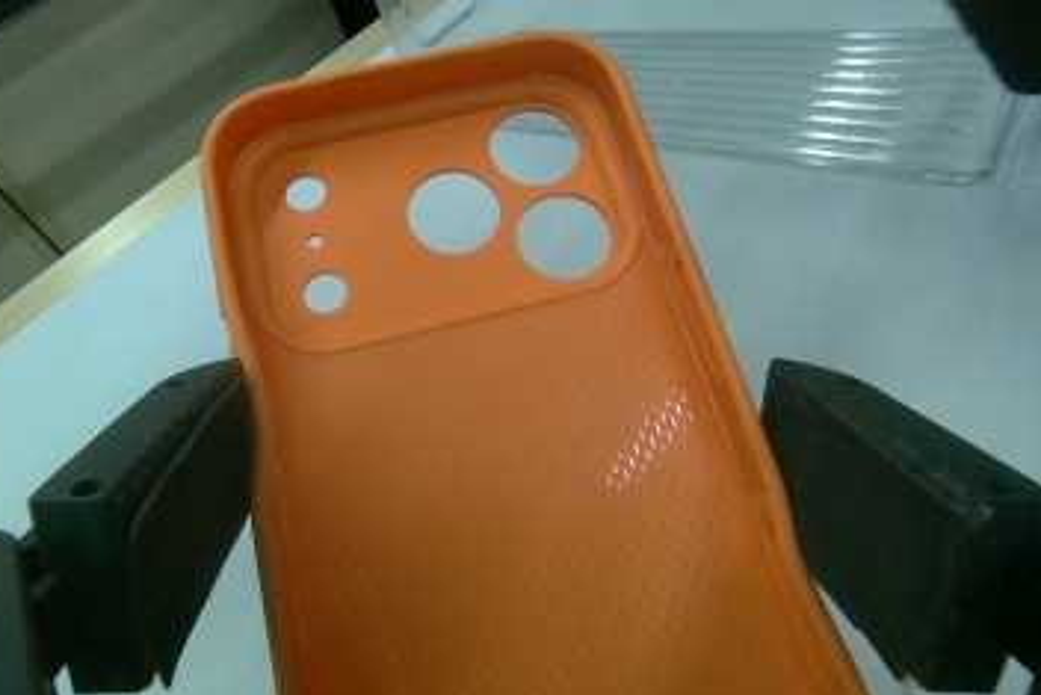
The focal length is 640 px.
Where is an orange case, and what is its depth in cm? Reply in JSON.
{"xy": [524, 530], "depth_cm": 8.8}
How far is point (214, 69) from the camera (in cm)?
147.1
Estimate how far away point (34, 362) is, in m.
0.312
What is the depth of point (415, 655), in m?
0.084
